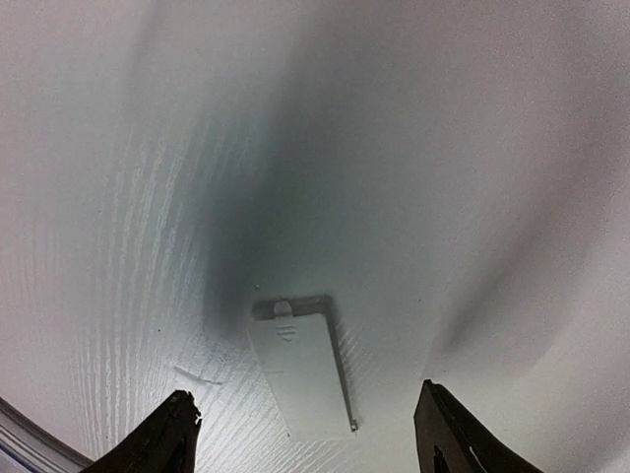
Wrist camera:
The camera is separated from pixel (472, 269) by 85 mm.
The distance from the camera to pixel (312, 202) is 82 mm.
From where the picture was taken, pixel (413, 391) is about 105 mm away.
